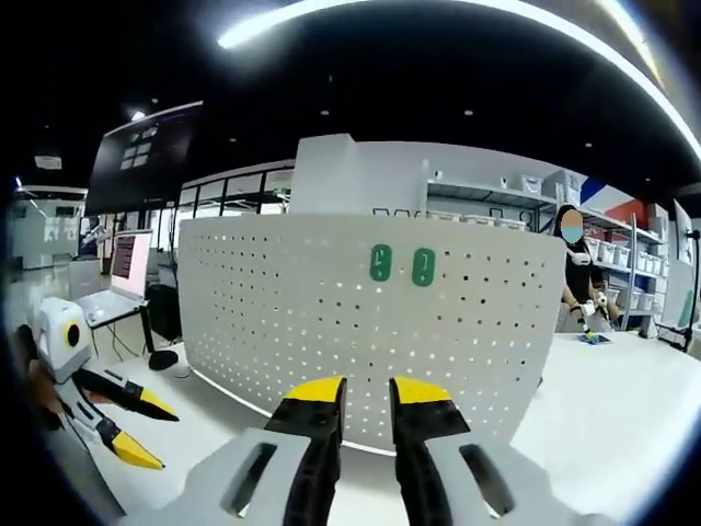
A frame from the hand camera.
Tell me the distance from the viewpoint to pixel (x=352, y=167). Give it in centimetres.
Around 275.4 cm
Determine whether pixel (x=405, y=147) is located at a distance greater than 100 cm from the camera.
Yes
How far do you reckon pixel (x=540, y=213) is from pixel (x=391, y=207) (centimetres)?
Around 195.8 cm
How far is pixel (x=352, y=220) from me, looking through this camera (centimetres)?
Around 28.8 cm
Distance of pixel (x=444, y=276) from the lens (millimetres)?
Around 263 mm
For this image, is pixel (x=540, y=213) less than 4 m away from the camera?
Yes
